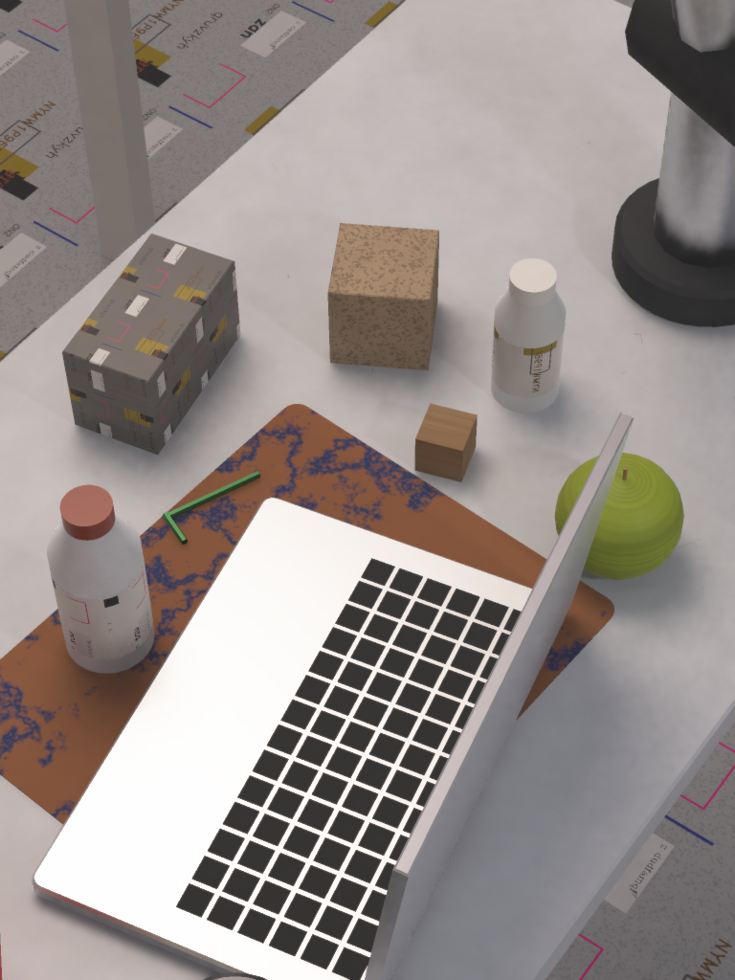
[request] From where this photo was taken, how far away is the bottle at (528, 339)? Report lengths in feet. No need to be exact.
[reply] 4 ft
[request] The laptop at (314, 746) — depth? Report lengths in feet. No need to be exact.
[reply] 4 ft
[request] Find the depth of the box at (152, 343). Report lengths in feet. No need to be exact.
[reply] 4 ft
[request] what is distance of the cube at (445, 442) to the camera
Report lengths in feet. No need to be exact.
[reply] 4 ft
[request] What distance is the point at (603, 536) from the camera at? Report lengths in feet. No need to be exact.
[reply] 4 ft
